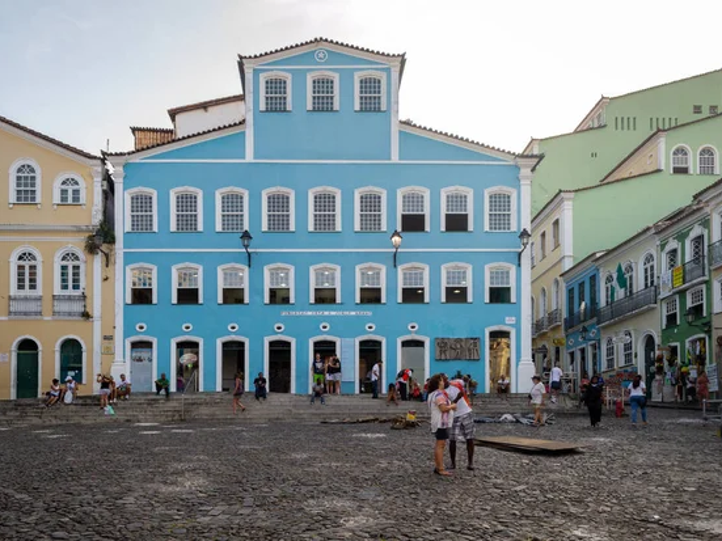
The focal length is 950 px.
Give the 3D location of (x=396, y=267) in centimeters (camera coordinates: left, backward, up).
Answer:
(-145, -3905, 11)

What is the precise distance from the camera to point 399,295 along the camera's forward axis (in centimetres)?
3896

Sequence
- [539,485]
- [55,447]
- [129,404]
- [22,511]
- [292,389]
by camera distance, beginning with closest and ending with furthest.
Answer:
[22,511] < [539,485] < [55,447] < [129,404] < [292,389]

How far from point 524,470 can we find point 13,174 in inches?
1185

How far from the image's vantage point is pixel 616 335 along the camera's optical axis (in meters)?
45.4

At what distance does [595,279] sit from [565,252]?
10.9 feet

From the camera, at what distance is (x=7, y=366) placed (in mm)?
37570

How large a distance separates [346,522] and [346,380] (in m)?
28.5

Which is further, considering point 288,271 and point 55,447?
point 288,271

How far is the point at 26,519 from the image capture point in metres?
10.1

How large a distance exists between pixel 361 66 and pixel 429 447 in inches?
972

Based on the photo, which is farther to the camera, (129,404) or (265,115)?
(265,115)

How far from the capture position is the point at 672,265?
39.5 meters

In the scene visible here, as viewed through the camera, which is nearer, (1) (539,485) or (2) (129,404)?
(1) (539,485)

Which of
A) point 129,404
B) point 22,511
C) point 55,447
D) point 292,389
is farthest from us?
point 292,389

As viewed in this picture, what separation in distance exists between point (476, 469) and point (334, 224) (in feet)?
83.6

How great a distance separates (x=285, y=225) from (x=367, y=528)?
30.3 meters

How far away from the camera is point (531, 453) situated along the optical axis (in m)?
17.0

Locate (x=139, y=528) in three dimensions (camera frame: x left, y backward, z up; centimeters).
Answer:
(223, -958, -260)

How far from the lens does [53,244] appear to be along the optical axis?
38.2 meters

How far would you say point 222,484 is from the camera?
507 inches

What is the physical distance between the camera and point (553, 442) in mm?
17877

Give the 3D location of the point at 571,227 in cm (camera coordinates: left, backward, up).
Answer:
(-1092, -4955, 224)
